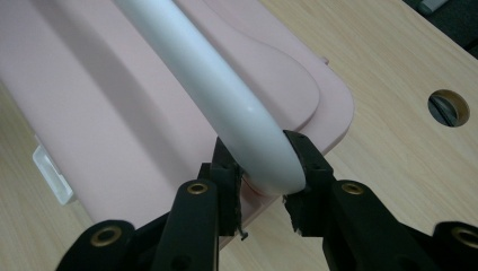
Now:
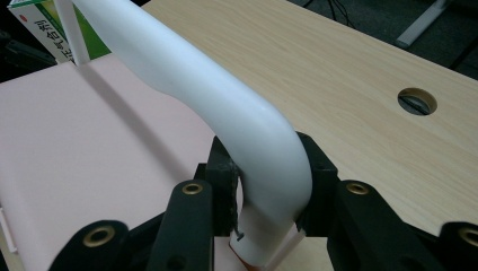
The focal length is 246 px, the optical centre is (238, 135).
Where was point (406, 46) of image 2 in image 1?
[429, 13]
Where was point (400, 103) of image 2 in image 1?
[429, 106]
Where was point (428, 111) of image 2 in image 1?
[455, 119]
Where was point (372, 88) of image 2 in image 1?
[402, 83]
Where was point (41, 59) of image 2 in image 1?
moved
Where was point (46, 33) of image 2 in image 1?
out of view
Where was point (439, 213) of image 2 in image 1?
hidden
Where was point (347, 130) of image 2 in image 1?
[365, 131]
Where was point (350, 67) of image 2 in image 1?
[383, 50]
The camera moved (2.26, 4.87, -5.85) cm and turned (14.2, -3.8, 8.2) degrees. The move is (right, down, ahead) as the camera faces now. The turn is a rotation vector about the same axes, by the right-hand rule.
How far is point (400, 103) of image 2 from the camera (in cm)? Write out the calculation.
In image 1: (429, 106)
Lens distortion: small
Without the rotation = (429, 106) rotated by (-14.2, 3.8, -8.2) degrees = (452, 138)
Parallax in x = 452 - 400 = 52 px
Pixels from centre = 452 - 238 = 214 px
Depth = (focal length * move right - pixels from centre * move ahead) / parallax = (246 * 2.26 - 214 * (-5.85)) / 52 = (555.96 - (-1251.9)) / 52 = 1807.86 / 52 = 34.8 cm
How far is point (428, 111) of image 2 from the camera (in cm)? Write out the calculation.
In image 1: (455, 119)
Lens distortion: small
Without the rotation = (455, 119) rotated by (-14.2, 3.8, -8.2) degrees = (485, 147)
Parallax in x = 485 - 428 = 57 px
Pixels from centre = 485 - 238 = 247 px
Depth = (focal length * move right - pixels from centre * move ahead) / parallax = (246 * 2.26 - 247 * (-5.85)) / 57 = (555.96 - (-1444.95)) / 57 = 2000.91 / 57 = 35.1 cm
